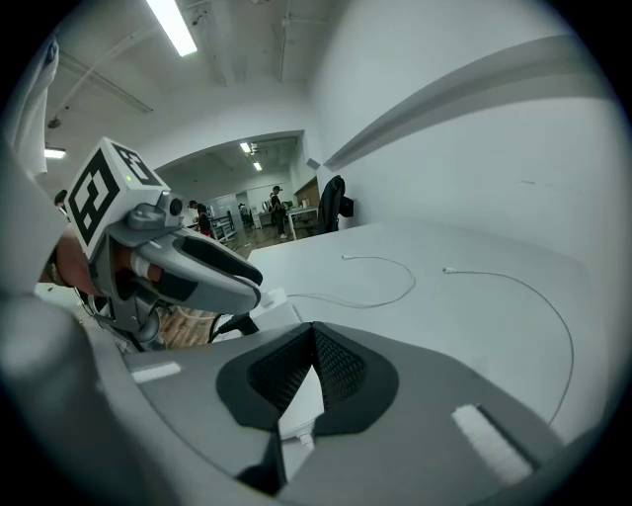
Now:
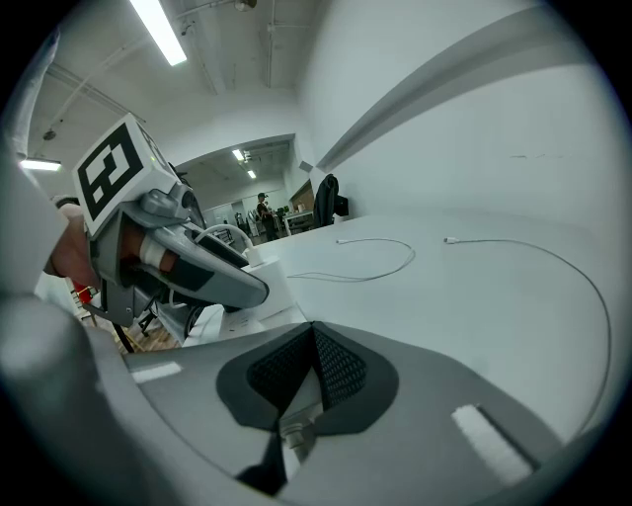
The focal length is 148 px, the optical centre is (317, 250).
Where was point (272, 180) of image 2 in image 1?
[277, 173]
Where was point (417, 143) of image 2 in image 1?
[427, 154]
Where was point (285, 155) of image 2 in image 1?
[293, 150]
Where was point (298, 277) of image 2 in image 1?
[304, 295]
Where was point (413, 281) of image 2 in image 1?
[408, 313]
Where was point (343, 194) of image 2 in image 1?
[349, 195]
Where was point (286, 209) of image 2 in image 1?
[290, 203]
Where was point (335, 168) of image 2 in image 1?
[342, 168]
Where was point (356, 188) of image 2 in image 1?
[363, 190]
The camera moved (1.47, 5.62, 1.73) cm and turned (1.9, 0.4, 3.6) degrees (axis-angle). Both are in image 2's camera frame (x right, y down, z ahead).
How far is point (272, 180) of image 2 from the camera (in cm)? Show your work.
Same point in image 1: (277, 173)
Lens distortion: too large to triangulate
Depth ≈ 496.7 cm
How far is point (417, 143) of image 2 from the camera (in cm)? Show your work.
Same point in image 1: (427, 154)
Lens distortion: too large to triangulate
Depth ≈ 73.3 cm
